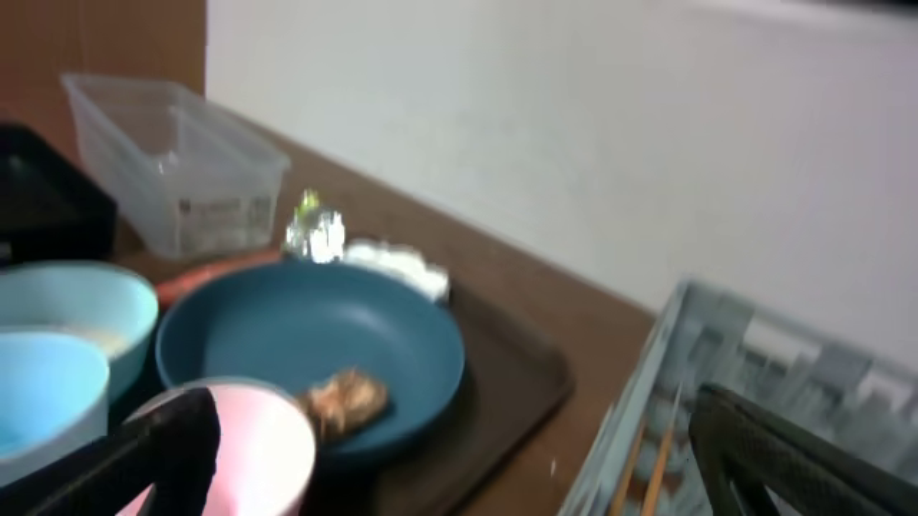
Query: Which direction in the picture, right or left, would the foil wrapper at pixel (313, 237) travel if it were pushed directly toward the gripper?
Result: right
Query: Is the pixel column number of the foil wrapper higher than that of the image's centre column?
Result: no
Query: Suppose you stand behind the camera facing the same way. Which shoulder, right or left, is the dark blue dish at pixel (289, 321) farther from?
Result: right
